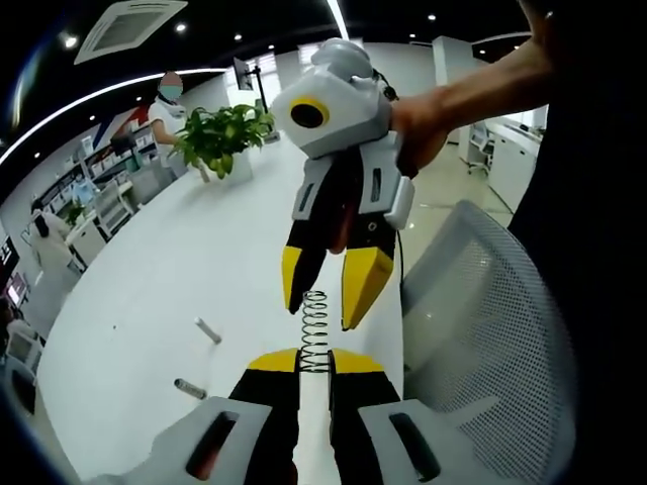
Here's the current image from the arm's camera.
Between the spot at pixel (x=212, y=101) and the spot at pixel (x=163, y=194), the one closer to the camera is the spot at pixel (x=163, y=194).
Measured from the camera, the closer of the spot at pixel (x=207, y=230) and the spot at pixel (x=220, y=378) is the spot at pixel (x=220, y=378).
The distance from the camera to the spot at pixel (x=279, y=74) is 402.5 cm.
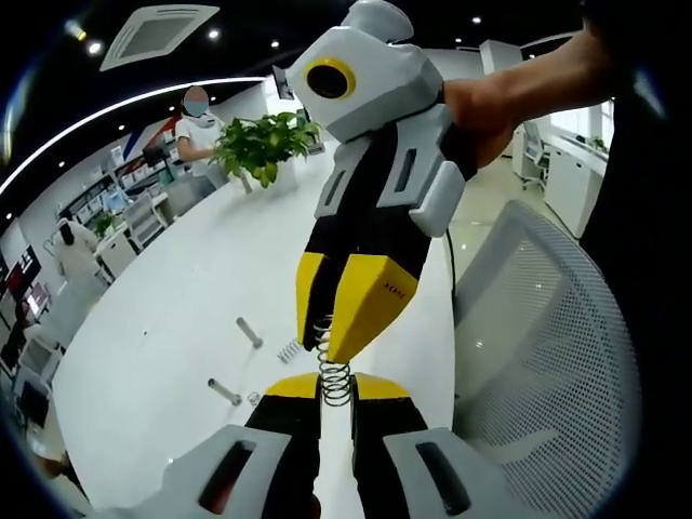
Between the spot at pixel (x=505, y=255) and the spot at pixel (x=304, y=318), the one closer to the camera is the spot at pixel (x=304, y=318).
Measured from the camera, the closer of the spot at pixel (x=196, y=313) and the spot at pixel (x=289, y=107) is the spot at pixel (x=196, y=313).
The distance from the camera to the spot at pixel (x=495, y=115) is 9.7 cm.
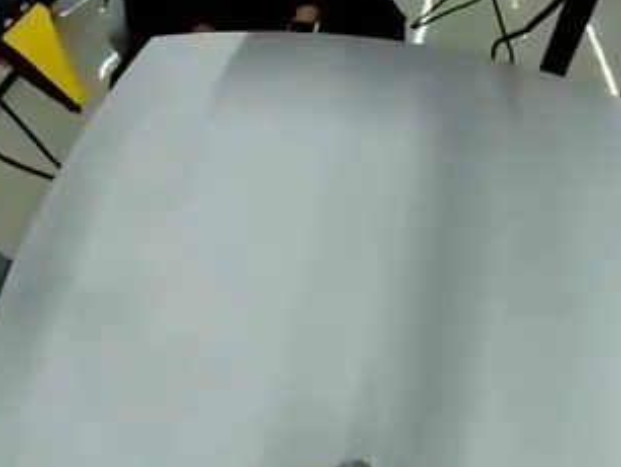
Between the spot at pixel (x=404, y=281) and the spot at pixel (x=96, y=65), the one closer to the camera is the spot at pixel (x=404, y=281).
Measured from the camera, the closer of the spot at pixel (x=335, y=291) and the spot at pixel (x=29, y=72) is the spot at pixel (x=29, y=72).
The distance from the camera to the spot at pixel (x=82, y=45) is 186.0 cm.
